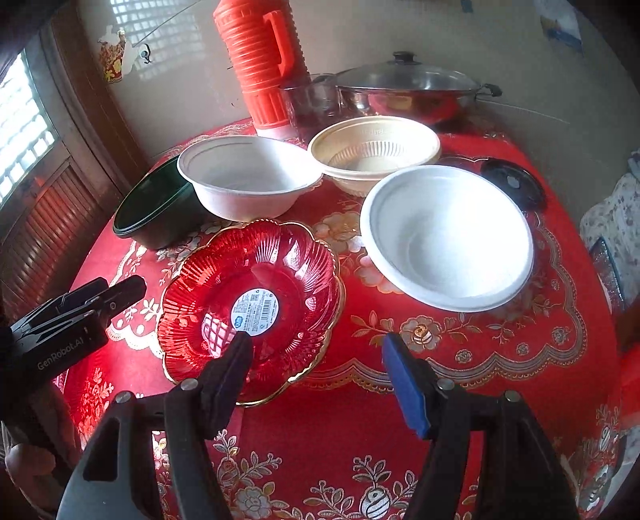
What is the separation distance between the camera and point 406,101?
0.872ft

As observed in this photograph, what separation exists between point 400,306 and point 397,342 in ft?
0.259

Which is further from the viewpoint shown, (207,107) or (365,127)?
(207,107)

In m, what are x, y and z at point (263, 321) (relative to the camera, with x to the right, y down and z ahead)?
(-0.043, 0.040, 0.189)

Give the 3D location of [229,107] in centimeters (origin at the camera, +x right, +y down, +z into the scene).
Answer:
(-23.4, -43.5, 51.9)

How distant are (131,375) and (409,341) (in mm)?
264

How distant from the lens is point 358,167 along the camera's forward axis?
0.284 metres

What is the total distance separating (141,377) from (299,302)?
0.589 ft

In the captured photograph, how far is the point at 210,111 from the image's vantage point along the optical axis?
0.527 m

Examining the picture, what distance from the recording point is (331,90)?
0.896ft

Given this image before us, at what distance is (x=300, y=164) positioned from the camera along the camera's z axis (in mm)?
263

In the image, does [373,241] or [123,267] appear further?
[123,267]

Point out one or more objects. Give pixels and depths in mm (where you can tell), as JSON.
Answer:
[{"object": "green bowl", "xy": [156, 216], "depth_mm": 221}, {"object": "large white bowl", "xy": [244, 176], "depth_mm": 275}, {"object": "lidded steel pot", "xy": [404, 92], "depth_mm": 247}, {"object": "red scalloped plate", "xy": [280, 264], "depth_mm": 215}, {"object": "cream bowl", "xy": [372, 152], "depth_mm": 293}, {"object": "orange thermos", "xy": [264, 60]}]

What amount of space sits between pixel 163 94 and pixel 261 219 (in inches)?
25.73

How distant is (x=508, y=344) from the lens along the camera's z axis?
0.436ft

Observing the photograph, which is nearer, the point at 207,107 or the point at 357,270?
the point at 357,270

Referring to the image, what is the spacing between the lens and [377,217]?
173 mm

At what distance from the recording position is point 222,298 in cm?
21.3
